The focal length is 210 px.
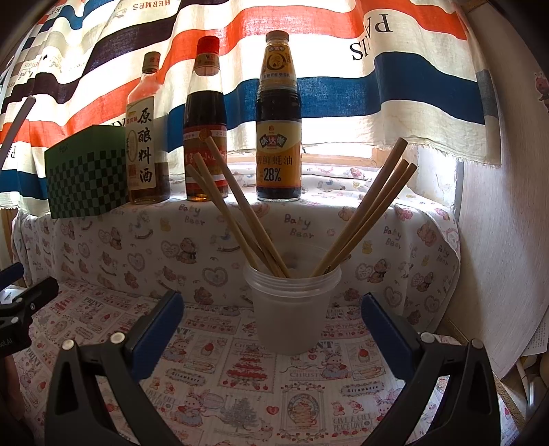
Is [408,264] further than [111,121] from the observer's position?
No

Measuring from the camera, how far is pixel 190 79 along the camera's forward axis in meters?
0.23

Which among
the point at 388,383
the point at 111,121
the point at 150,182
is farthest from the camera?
the point at 111,121

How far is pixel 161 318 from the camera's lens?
0.08 meters

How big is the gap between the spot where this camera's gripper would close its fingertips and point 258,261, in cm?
8.5

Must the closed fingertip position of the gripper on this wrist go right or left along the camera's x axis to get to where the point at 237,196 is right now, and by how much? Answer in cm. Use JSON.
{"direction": "left", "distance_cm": 3.5}

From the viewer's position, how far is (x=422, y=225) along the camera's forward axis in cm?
23.0

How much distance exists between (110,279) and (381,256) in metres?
0.44

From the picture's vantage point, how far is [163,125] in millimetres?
254

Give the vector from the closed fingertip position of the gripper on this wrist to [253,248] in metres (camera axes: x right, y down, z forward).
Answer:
(-0.020, -0.020, 0.079)

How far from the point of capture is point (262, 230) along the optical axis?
207 mm

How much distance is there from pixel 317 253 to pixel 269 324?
0.10 meters

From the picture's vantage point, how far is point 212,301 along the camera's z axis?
0.28 meters

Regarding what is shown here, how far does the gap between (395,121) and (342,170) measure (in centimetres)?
17.8

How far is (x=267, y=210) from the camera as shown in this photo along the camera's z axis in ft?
0.79

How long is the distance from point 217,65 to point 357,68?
0.21 metres

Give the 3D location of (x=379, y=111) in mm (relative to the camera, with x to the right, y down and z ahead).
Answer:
(141, -159, 218)

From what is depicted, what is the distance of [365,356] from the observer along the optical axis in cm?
18.5

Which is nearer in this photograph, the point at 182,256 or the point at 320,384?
the point at 320,384

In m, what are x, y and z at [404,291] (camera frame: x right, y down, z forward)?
(0.183, 0.084, 0.243)

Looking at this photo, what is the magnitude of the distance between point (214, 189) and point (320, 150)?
0.885 feet

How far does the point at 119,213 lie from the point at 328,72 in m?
0.37

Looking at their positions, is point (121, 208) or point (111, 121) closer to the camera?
point (121, 208)

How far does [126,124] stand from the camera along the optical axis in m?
0.23

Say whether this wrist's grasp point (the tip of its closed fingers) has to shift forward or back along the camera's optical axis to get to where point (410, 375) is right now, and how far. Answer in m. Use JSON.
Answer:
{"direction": "back", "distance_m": 0.079}

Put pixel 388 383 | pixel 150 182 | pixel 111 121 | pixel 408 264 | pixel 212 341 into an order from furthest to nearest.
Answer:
1. pixel 111 121
2. pixel 150 182
3. pixel 408 264
4. pixel 212 341
5. pixel 388 383

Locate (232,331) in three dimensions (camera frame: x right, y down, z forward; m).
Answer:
(-0.050, 0.123, 0.235)
